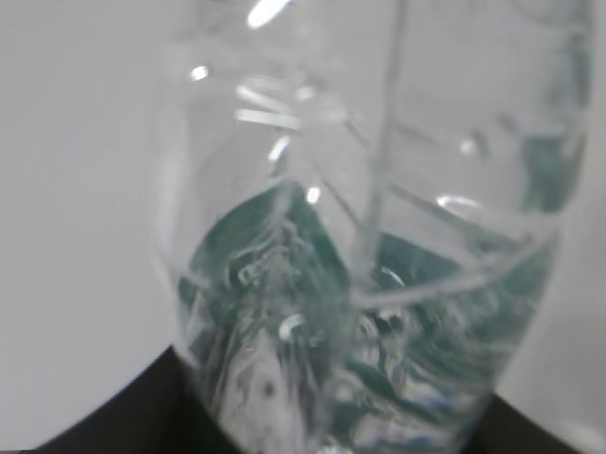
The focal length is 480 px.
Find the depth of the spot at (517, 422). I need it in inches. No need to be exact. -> 3 inches
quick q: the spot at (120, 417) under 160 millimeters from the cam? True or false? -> true
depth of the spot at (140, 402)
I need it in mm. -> 81 millimeters
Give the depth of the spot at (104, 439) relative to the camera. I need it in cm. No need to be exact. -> 7 centimeters
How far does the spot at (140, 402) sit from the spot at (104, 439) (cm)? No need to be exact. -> 1 centimeter
